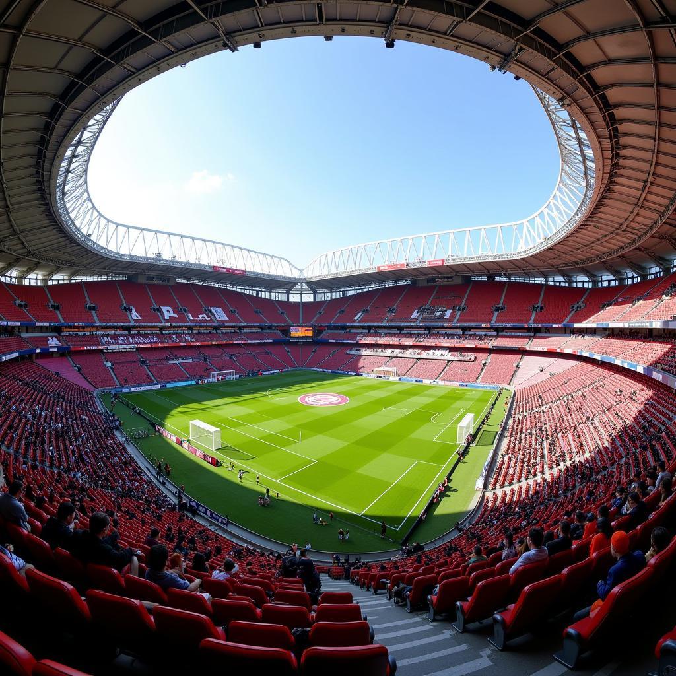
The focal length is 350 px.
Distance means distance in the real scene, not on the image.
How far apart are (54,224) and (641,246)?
170ft

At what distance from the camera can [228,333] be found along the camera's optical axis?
231ft

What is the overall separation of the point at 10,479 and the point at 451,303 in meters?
62.4

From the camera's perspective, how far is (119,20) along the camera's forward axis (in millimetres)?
11352

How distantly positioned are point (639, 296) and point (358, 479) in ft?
121

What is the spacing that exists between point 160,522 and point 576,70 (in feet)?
80.3

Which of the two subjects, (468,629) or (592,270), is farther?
(592,270)

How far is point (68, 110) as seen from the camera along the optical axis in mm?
15164

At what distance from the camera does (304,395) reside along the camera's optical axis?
46.5 m

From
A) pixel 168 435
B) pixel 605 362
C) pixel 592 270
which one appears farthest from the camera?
pixel 592 270

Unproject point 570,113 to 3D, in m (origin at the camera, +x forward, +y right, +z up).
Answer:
(15.69, 10.35, 9.97)

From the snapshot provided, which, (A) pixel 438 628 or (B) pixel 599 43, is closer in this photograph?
(A) pixel 438 628

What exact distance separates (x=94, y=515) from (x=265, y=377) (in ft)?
188

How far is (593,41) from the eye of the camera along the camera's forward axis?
11.6 meters

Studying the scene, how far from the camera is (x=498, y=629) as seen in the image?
14.8 feet

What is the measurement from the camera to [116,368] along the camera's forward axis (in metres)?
49.6

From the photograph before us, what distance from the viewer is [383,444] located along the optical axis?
97.0 ft

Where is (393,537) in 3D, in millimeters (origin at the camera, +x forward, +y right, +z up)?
(17875, 2828, -10090)

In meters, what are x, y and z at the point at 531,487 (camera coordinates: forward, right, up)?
(20.06, 10.99, -8.51)

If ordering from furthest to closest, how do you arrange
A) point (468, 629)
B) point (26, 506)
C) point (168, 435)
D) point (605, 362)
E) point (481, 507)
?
point (605, 362) → point (168, 435) → point (481, 507) → point (26, 506) → point (468, 629)

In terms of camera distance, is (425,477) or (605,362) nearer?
(425,477)

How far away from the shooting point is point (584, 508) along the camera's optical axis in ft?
37.2

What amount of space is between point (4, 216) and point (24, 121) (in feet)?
41.9
